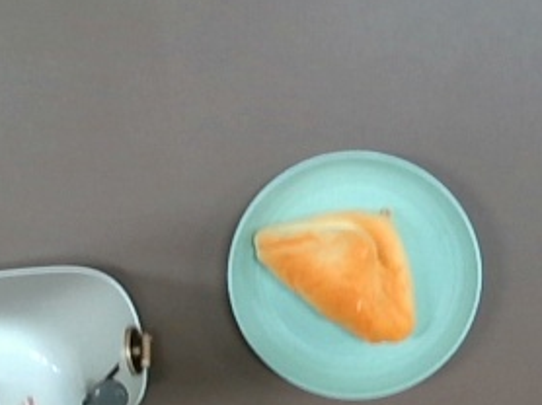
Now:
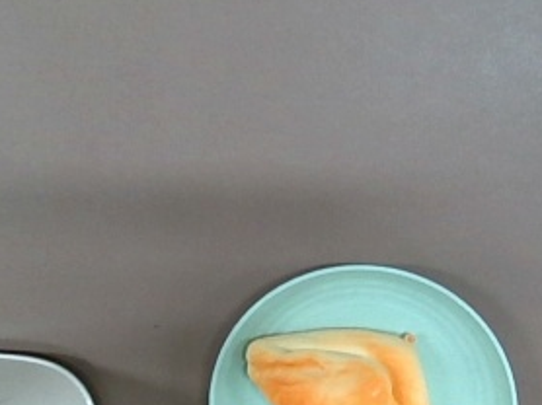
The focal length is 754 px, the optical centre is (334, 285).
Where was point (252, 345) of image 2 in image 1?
[258, 233]
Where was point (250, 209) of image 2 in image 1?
[244, 121]
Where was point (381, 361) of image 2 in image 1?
[365, 229]
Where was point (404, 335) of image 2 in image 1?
[382, 211]
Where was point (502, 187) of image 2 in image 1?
[447, 79]
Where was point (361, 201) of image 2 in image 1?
[334, 104]
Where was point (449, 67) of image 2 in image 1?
out of view
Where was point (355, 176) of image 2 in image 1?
[327, 83]
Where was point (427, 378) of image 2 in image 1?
[405, 245]
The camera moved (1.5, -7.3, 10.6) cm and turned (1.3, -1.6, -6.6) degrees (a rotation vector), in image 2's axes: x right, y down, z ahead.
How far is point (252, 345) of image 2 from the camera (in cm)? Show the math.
Match in image 1: (258, 233)
Lens distortion: small
Without the rotation = (258, 233) rotated by (-1.3, 1.6, 6.6) degrees = (285, 243)
Parallax in y = 243 - 345 = -102 px
Pixels from centre = 243 - 285 = -42 px
Depth = (focal length * move down - pixels from centre * move ahead) / parallax = (754 * (-7.3) - (-42) * 10.6) / (-102) = (-5504.2 - (-445.2)) / (-102) = -5059 / (-102) = 49.6 cm
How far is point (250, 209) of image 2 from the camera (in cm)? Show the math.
Match in image 1: (244, 121)
Lens distortion: small
Without the rotation = (244, 121) rotated by (-1.3, 1.6, 6.6) degrees = (284, 131)
Parallax in y = 131 - 209 = -78 px
Pixels from centre = 131 - 285 = -154 px
Depth = (focal length * move down - pixels from centre * move ahead) / parallax = (754 * (-7.3) - (-154) * 10.6) / (-78) = (-5504.2 - (-1632.4)) / (-78) = -3871.8 / (-78) = 49.6 cm
